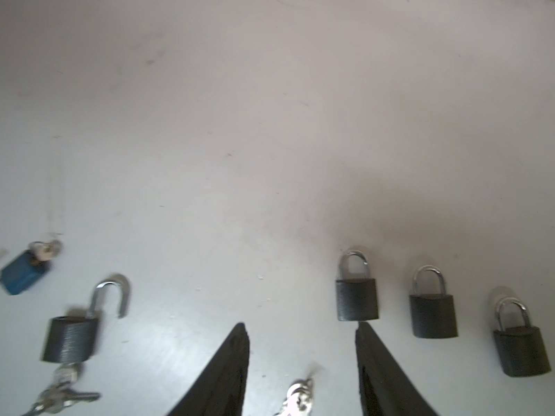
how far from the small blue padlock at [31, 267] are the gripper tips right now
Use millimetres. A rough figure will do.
247 millimetres.
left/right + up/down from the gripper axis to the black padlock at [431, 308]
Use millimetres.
In the gripper's own frame, pointing the fingers straight at the black padlock at [431, 308] calls for a shift of 101 millimetres to the right and 62 millimetres down.
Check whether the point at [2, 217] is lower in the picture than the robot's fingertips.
No.
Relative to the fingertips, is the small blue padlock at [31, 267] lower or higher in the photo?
In the photo, the small blue padlock at [31, 267] appears higher than the fingertips.
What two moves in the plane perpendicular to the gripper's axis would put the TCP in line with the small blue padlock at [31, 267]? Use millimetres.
Go 224 millimetres to the left and 46 millimetres down.
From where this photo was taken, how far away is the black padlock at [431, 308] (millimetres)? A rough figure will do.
Looks like 180 millimetres.
